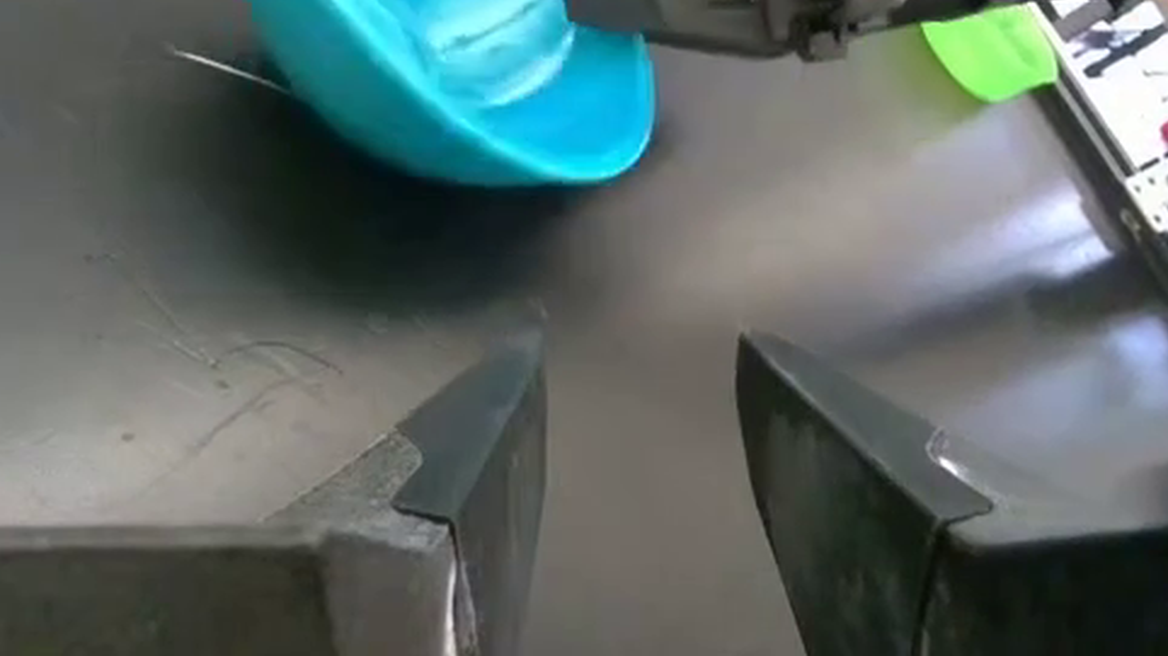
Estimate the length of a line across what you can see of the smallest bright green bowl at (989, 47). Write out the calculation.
Physical span ≈ 7.2 cm
Edges: (943, 66), (1050, 43)
Span in pixels = sqrt((1050 - 943)^2 + (66 - 43)^2) = 109 px
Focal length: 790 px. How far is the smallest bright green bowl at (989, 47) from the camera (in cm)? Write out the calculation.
Distance = focal length * physical span / span in pixels = 790 * 7.2 / 109 = 52.2 cm
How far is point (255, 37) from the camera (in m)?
0.26
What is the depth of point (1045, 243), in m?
0.47
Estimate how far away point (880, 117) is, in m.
0.44
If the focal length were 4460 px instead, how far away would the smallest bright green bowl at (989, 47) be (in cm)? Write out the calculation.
Distance = focal length * physical span / span in pixels = 4460 * 7.2 / 109 = 294.6 cm
